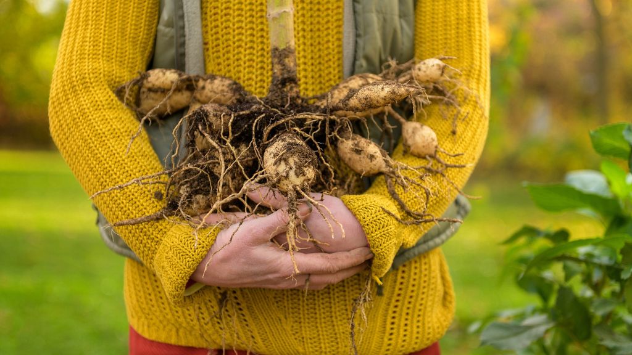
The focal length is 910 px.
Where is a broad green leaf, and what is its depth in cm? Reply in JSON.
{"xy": [571, 199], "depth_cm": 124.7}
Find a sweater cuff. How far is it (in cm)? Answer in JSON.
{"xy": [376, 228], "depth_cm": 93.8}
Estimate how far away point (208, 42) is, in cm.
106.7
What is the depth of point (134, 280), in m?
1.09
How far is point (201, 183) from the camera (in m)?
1.00
